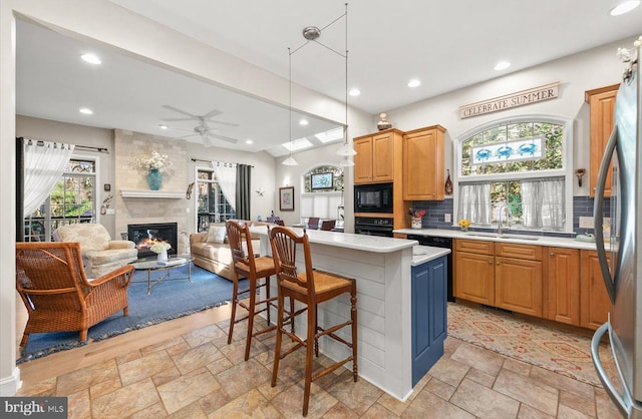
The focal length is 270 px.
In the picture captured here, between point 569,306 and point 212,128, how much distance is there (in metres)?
6.46

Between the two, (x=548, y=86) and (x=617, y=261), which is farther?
(x=548, y=86)

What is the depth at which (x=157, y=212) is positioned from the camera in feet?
21.2

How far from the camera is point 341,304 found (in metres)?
2.19

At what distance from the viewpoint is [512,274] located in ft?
9.95

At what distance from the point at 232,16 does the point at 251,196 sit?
6146mm

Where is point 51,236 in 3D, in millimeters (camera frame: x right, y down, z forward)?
(-5452, 538, 5434)

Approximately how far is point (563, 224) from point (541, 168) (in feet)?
2.35

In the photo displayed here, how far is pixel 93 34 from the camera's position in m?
2.17

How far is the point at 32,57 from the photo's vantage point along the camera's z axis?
3082 millimetres

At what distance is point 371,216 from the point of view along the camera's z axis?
4.36 metres

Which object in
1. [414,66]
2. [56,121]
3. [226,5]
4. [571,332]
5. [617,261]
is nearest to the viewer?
[617,261]

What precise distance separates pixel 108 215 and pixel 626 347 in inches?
295

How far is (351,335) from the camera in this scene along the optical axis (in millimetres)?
2096

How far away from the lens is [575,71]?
3088mm

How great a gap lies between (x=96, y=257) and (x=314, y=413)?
424 centimetres

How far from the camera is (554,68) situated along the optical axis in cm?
323

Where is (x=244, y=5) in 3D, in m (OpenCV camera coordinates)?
(-0.67, -1.79, 2.35)

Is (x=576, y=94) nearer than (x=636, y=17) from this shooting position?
No

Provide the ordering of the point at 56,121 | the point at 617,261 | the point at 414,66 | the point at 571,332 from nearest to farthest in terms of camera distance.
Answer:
the point at 617,261 → the point at 571,332 → the point at 414,66 → the point at 56,121

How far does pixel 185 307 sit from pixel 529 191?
466cm

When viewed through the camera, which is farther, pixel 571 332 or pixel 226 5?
pixel 571 332

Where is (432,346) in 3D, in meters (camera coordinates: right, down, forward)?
(0.90, 1.11, 2.17)
